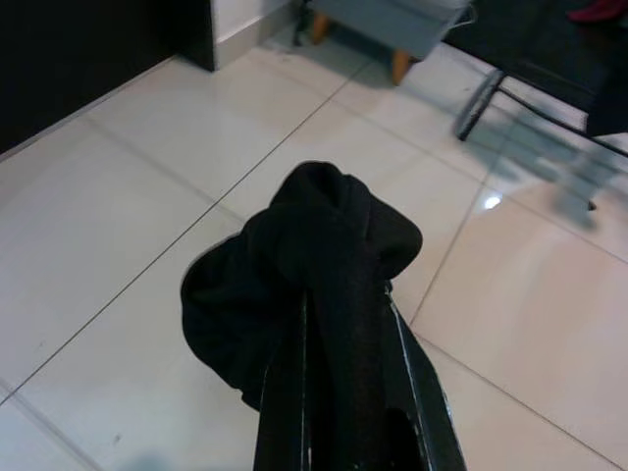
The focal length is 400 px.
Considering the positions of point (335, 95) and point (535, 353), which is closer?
point (535, 353)

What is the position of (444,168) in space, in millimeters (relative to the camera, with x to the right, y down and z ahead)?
(383, -194, 1206)

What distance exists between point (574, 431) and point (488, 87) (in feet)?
3.81

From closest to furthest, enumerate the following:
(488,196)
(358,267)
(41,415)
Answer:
(358,267)
(41,415)
(488,196)

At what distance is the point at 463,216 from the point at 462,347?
1.253ft

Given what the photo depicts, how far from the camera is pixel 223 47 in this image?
123.1 centimetres

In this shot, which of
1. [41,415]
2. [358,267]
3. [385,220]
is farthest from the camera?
[41,415]

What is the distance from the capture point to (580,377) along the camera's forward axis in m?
0.91

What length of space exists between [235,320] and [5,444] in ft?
2.59

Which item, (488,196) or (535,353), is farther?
(488,196)

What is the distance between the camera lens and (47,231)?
86.2 cm

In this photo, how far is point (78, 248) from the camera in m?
0.85

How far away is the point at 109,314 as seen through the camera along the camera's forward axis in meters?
0.80

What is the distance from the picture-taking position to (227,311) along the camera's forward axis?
12.1 cm

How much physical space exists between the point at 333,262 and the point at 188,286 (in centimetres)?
7.2

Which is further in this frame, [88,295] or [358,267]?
[88,295]

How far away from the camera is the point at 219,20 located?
1160 mm

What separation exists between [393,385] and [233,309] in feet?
0.21

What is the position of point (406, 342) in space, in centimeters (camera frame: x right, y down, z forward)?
(1.7, 2.1, 7.6)

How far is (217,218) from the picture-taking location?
95.6 cm

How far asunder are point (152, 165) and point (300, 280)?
1.02 meters

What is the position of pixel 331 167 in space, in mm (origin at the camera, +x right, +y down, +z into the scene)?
(4, -20, 125)

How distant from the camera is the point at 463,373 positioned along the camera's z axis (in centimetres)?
86.4
